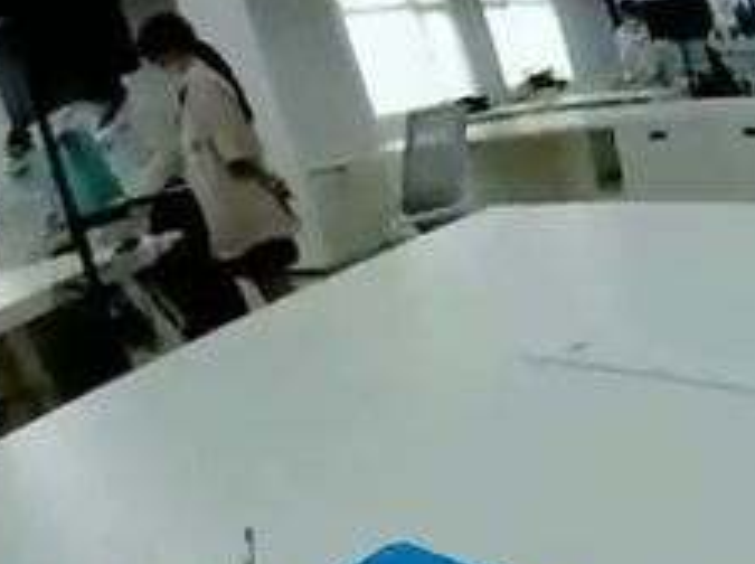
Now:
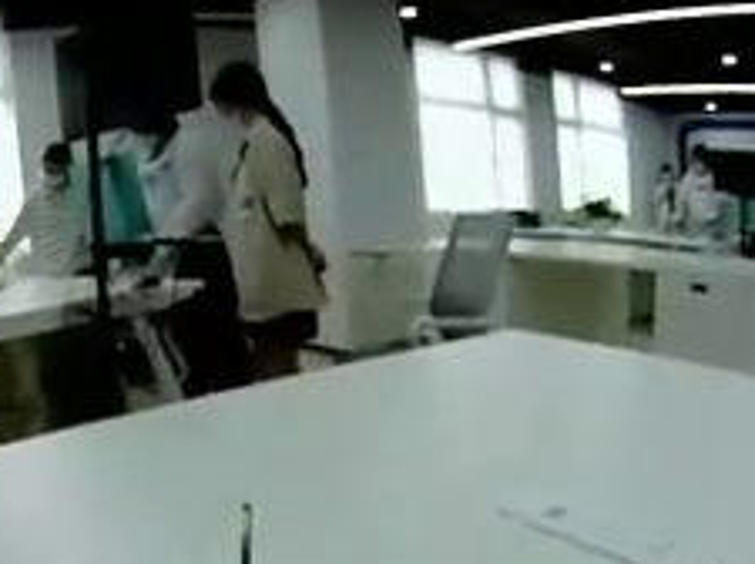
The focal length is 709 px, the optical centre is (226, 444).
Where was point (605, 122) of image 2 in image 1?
out of view
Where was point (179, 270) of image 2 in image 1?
[154, 226]
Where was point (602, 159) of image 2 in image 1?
[535, 32]
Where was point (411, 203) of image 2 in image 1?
[358, 112]
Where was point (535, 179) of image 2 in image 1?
[473, 64]
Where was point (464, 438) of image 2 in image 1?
[472, 307]
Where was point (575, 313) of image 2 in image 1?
[544, 182]
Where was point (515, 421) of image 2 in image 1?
[513, 283]
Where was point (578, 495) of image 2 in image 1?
[588, 331]
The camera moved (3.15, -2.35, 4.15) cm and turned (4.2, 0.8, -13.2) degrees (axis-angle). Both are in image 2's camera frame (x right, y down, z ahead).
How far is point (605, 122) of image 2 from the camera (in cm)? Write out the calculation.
In image 1: out of view, so can't triangulate
Depth ≈ 549.1 cm
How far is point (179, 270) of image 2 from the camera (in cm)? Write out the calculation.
In image 1: (154, 226)
Lens distortion: too large to triangulate
Depth ≈ 240.4 cm
